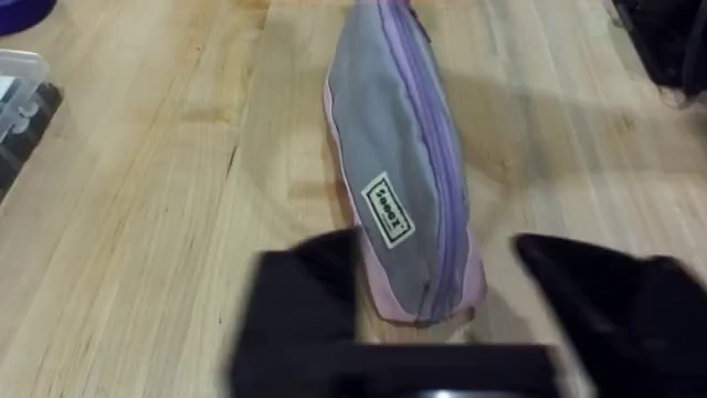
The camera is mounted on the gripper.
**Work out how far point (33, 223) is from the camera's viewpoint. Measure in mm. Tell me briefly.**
Looking through the camera, point (33, 223) is about 256 millimetres away.

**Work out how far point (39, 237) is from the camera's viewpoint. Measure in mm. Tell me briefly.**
Looking through the camera, point (39, 237) is about 253 millimetres away.

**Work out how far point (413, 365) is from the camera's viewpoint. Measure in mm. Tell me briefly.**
Looking through the camera, point (413, 365) is about 91 millimetres away.

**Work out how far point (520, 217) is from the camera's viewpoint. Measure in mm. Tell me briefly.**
Looking through the camera, point (520, 217) is about 293 millimetres away.

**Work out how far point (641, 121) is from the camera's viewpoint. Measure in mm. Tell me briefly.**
Looking through the camera, point (641, 121) is about 353 millimetres away.

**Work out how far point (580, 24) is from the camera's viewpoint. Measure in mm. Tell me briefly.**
Looking through the camera, point (580, 24) is about 410 millimetres away.

